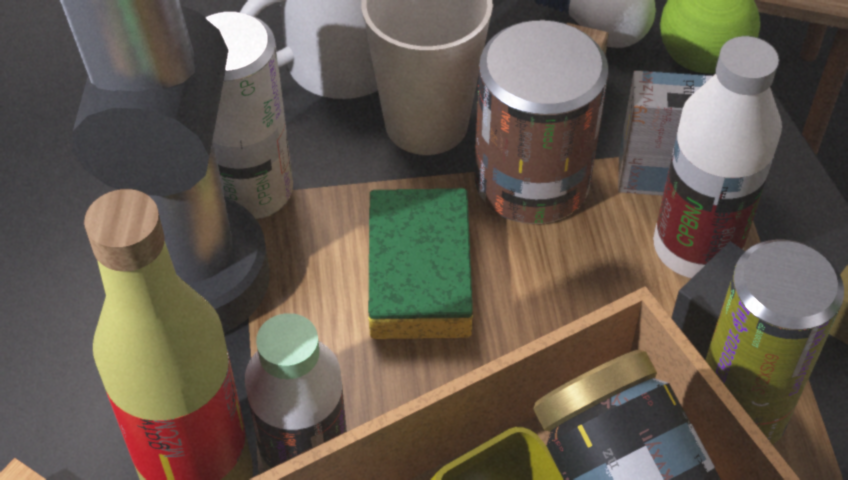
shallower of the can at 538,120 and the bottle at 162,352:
the bottle
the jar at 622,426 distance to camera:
0.598 m
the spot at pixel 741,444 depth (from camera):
0.675 m
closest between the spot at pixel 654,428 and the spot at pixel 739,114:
the spot at pixel 654,428
